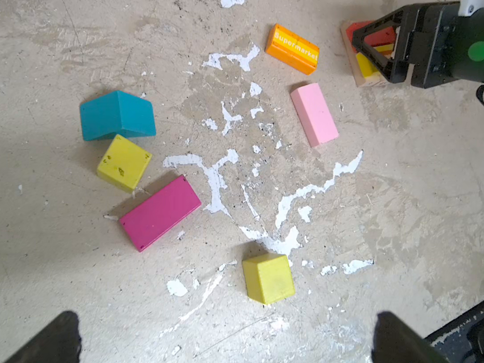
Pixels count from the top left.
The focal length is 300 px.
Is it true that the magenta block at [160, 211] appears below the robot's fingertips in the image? no
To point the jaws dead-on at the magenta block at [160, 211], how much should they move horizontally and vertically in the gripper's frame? left 5.0cm; down 5.2cm
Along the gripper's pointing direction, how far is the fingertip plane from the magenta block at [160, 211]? 13.4cm
